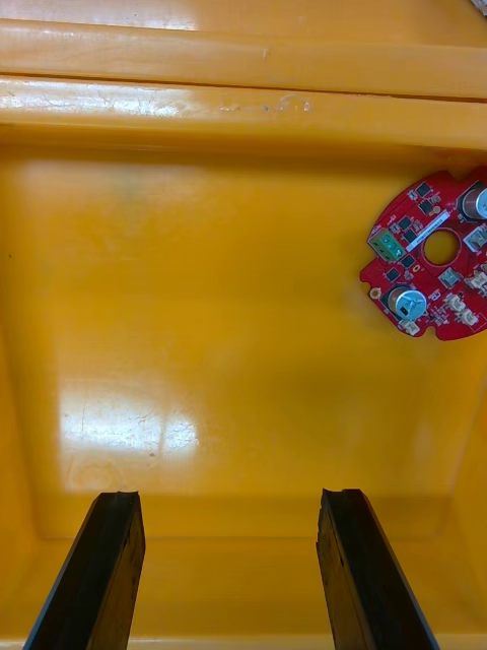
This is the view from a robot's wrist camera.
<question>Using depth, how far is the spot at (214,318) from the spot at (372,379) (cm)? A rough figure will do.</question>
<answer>Close to 11 cm.</answer>
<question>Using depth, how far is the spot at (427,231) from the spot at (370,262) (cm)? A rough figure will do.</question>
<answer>Close to 3 cm.</answer>
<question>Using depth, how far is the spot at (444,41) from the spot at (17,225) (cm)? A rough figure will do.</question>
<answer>Close to 23 cm.</answer>
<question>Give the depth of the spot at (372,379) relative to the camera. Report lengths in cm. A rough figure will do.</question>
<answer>The depth is 25 cm.</answer>
